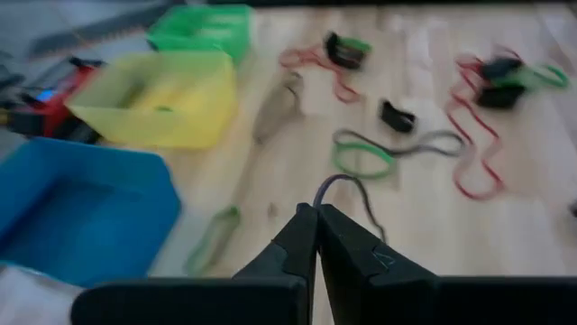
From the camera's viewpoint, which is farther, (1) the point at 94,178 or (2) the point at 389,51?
(2) the point at 389,51

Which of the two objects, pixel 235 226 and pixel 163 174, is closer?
pixel 163 174

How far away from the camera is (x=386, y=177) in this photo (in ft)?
1.031

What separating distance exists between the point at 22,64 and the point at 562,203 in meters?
3.441

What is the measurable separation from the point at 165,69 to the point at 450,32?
0.459 meters

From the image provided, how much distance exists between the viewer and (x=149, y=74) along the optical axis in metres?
0.447

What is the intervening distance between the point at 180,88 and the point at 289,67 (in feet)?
0.573

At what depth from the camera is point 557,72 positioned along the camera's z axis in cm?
37.9

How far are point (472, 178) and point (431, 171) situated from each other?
0.132 feet

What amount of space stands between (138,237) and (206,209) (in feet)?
0.250

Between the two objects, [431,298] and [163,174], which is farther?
[163,174]

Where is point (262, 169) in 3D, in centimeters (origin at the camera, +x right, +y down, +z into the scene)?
(-3.3, 0.5, 34.2)

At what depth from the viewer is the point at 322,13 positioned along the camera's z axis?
573 mm

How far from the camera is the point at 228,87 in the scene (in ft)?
1.279

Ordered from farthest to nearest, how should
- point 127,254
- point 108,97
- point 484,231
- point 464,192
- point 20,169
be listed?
point 108,97 → point 20,169 → point 464,192 → point 484,231 → point 127,254

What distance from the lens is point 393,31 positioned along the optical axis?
502mm

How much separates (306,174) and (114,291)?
296 millimetres

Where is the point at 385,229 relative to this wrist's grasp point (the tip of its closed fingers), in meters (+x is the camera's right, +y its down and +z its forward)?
(0.079, 0.042, 0.167)

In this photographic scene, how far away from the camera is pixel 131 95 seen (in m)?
0.449

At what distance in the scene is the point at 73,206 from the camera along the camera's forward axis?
1.103 feet

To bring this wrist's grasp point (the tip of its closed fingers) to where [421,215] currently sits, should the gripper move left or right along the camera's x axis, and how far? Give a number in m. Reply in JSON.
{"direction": "right", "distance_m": 0.116}

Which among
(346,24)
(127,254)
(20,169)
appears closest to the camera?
(127,254)

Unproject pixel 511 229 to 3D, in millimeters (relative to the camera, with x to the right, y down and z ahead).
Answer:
(200, 58, 262)

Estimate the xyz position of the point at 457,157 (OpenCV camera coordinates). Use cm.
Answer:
(18.3, -0.8, 32.0)

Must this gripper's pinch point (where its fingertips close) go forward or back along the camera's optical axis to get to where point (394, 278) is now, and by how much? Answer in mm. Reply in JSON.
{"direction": "back", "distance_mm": 53}

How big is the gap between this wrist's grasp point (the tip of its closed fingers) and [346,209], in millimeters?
193

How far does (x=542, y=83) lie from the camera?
0.376m
